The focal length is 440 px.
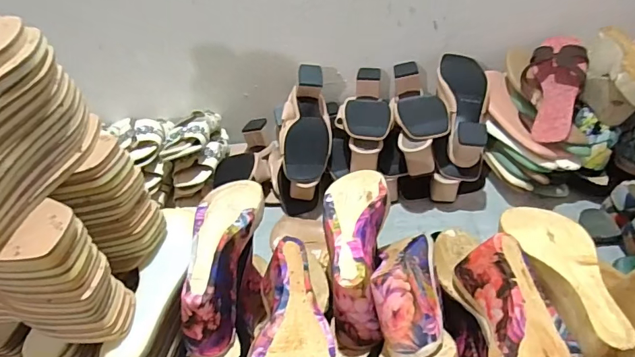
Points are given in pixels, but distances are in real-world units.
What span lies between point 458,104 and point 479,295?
0.450 metres

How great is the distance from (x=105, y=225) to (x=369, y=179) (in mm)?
332

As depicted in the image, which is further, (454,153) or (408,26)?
(408,26)

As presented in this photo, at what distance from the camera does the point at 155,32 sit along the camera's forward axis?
0.925 m

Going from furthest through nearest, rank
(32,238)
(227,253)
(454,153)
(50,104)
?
1. (454,153)
2. (227,253)
3. (50,104)
4. (32,238)

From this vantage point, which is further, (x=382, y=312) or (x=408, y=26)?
(x=408, y=26)

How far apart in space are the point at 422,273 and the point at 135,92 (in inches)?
32.10

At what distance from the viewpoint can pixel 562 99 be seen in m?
0.824

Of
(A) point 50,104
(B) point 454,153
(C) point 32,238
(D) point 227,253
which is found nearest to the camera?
(C) point 32,238

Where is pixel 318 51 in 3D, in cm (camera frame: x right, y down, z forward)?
(0.0, -25.9, 93.7)

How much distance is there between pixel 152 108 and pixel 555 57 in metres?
0.858

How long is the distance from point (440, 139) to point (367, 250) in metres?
0.389

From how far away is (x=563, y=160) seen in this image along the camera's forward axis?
80.6cm

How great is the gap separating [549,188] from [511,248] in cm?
42.0

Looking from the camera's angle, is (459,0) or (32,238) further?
(459,0)

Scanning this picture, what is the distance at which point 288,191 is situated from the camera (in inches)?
33.29

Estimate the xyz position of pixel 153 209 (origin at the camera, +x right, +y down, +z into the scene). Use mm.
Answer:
(-216, 42, 568)

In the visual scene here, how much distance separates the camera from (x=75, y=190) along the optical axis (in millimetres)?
465

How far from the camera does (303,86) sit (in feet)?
2.925

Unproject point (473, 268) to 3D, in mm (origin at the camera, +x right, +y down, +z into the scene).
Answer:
(180, 105, 511)

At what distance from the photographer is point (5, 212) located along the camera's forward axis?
1.269ft

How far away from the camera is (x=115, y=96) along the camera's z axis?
1.029 m

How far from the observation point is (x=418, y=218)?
0.841 m
